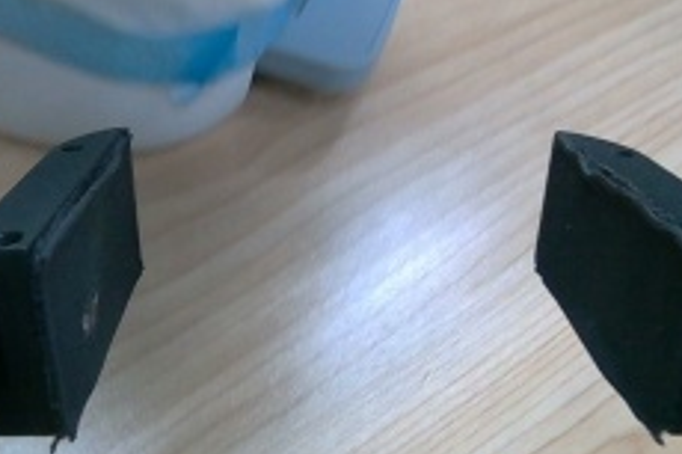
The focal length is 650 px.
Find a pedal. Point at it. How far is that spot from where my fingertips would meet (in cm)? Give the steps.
Where the fingertips would meet: at (327, 156), depth ≈ 10.8 cm
Pedal: at (339, 13), depth ≈ 20.3 cm
Ahead = object depth - fingertip depth = 20.3 - 10.8 = 9.5 cm
Right of the fingertips ≈ 0.8 cm
Down from the fingertips ≈ -4.9 cm
Straight-line distance = sqrt(ahead^2 + right^2 + down^2) = sqrt(9.5^2 + 0.8^2 + (-4.9)^2) = 10.7 cm
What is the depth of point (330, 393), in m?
0.162
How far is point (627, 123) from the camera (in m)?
0.244
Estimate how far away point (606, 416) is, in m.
0.170
